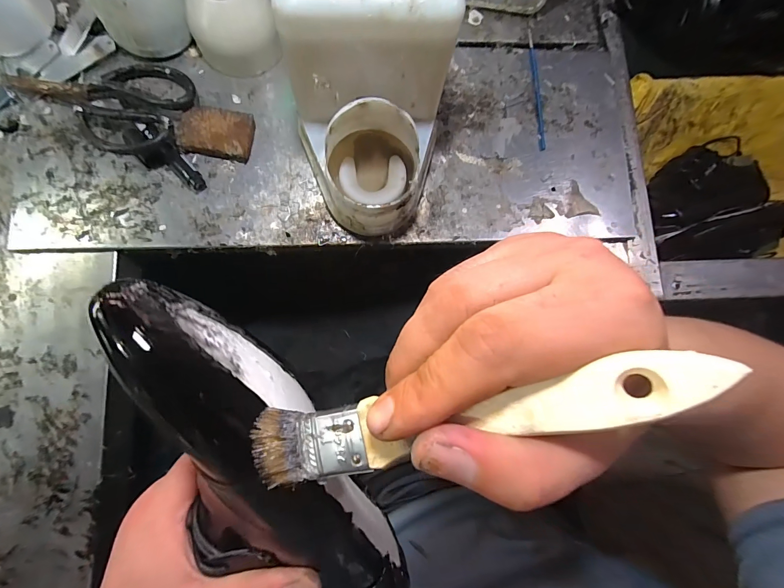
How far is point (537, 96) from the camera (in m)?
0.402
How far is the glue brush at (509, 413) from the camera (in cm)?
11.0
